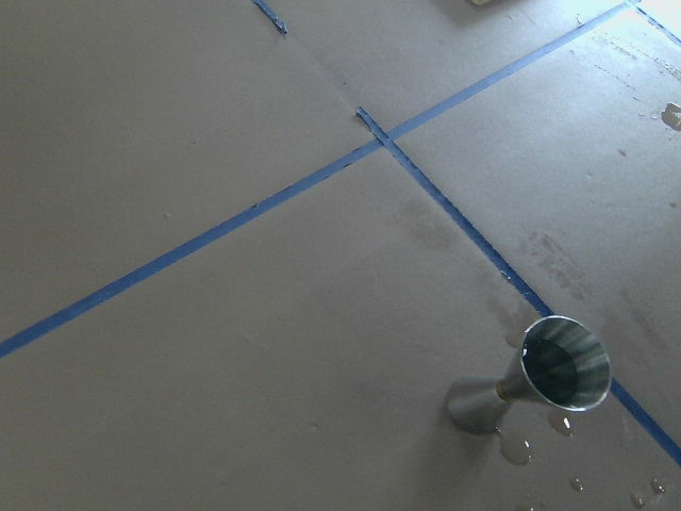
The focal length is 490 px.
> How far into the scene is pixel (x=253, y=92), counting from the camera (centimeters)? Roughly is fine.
45 centimeters
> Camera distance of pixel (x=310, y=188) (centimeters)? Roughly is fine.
41 centimeters
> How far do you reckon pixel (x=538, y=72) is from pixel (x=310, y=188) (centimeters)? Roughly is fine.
29 centimeters
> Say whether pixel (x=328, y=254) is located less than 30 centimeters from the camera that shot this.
nope
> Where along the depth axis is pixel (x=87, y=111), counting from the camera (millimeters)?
409 millimeters
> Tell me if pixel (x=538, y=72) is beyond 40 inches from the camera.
nope
